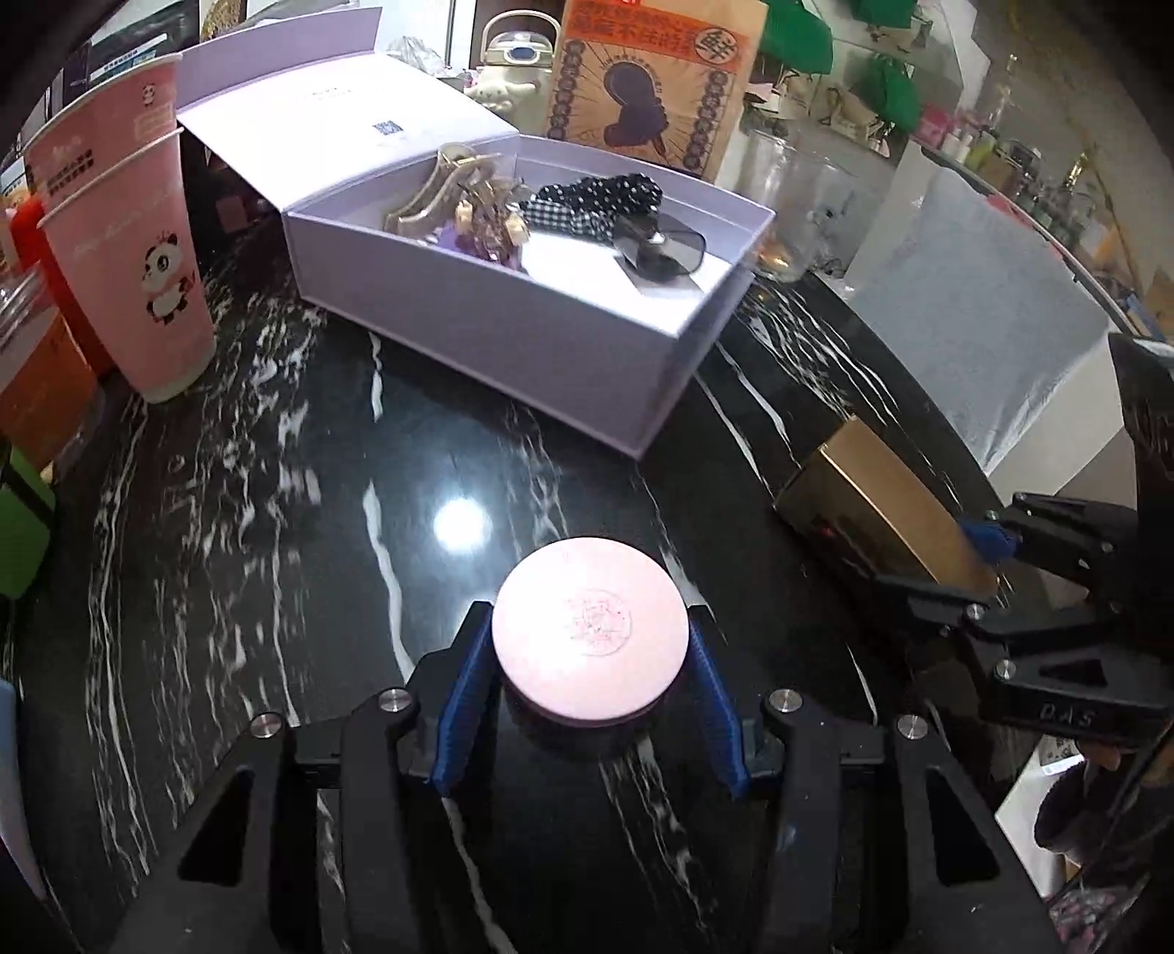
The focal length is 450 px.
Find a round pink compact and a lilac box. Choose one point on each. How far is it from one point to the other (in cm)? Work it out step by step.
Round pink compact: pixel (588, 621), depth ≈ 10.5 cm
Lilac box: pixel (544, 343), depth ≈ 15.8 cm
Gap across the image ≈ 8.8 cm
Depth gap = 15.8 - 10.5 = 5.3 cm
Straight-line distance = √(gap across the image² + depth gap²) = √(8.8² + 5.3²) = 10.3 cm
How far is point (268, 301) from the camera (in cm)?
21.1
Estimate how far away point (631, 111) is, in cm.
26.0
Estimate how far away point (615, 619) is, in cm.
10.5
